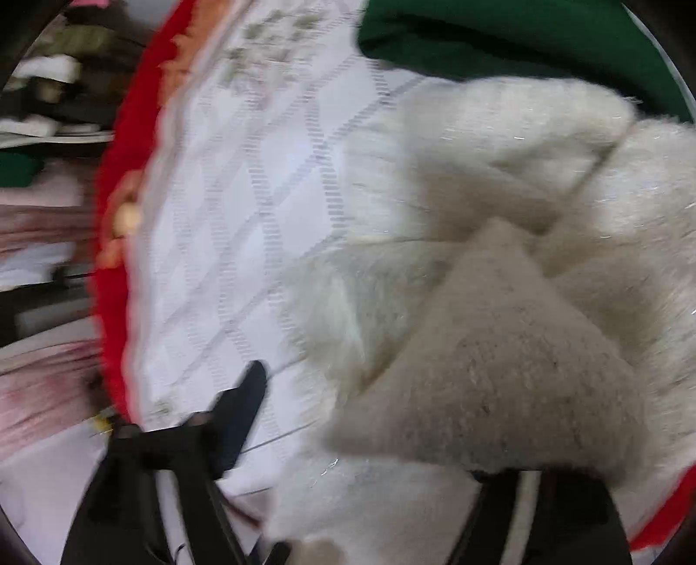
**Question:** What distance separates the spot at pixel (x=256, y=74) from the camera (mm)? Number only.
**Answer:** 118

